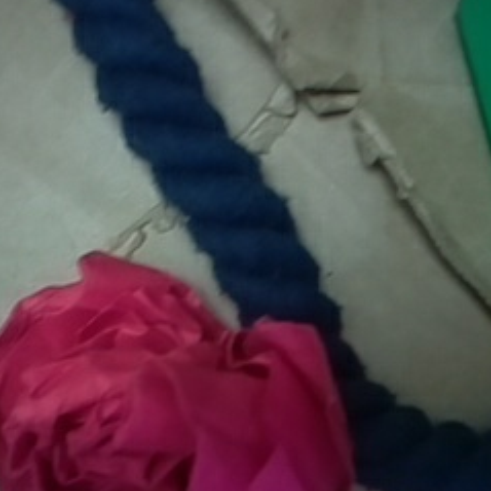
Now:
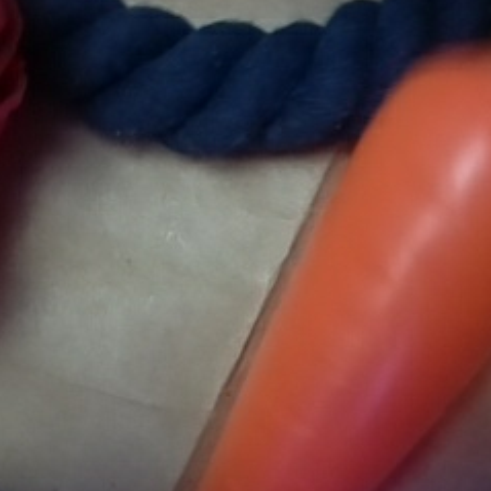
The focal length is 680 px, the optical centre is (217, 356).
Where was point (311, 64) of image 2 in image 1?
out of view
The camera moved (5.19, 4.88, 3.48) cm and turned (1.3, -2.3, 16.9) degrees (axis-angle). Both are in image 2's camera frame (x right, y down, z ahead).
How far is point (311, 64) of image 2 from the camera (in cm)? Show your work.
In image 1: out of view, so can't triangulate
Depth by eye ≈ 9.3 cm
